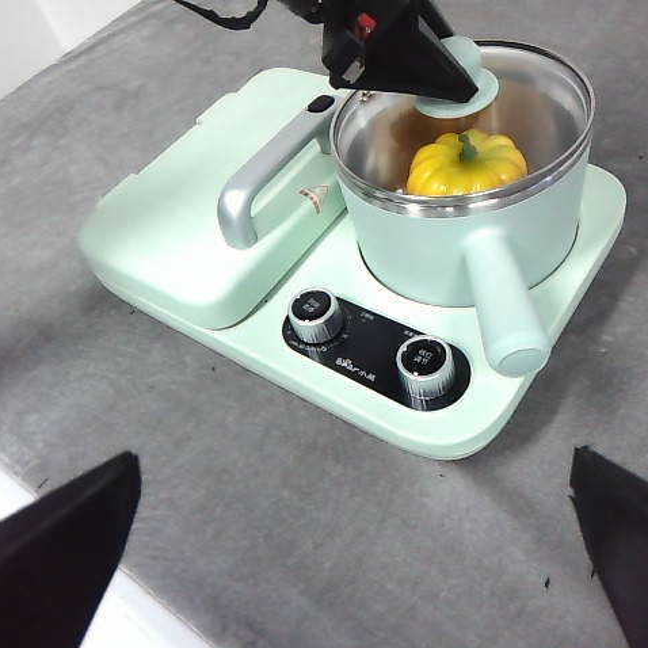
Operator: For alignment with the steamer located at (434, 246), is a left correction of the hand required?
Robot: No.
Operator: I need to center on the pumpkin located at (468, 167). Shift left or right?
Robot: right
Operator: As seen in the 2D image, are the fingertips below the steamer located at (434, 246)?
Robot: Yes.
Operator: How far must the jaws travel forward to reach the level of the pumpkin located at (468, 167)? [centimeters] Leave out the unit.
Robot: 30.3
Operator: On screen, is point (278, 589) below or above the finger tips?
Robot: Below.
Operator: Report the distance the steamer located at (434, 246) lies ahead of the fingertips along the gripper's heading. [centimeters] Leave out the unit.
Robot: 24.0
